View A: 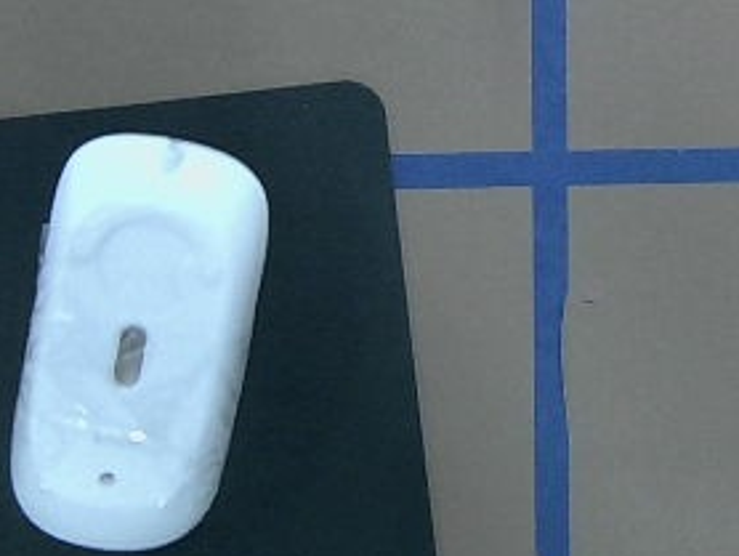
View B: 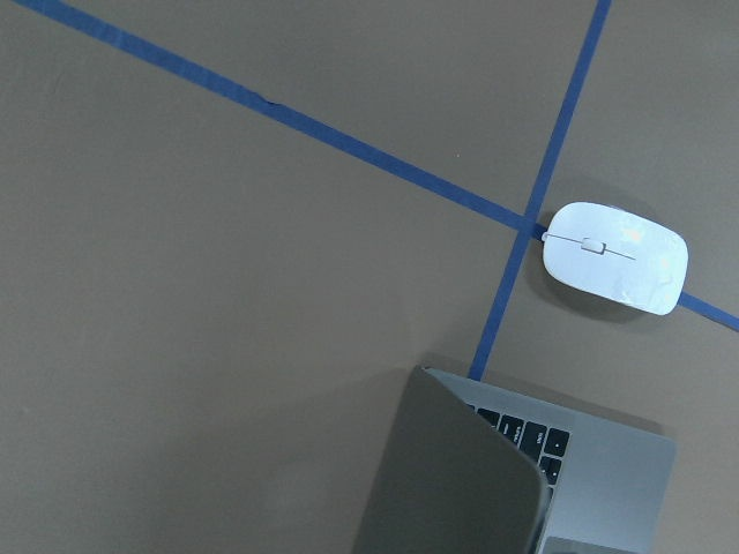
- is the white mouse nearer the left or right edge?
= right
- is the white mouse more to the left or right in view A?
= left
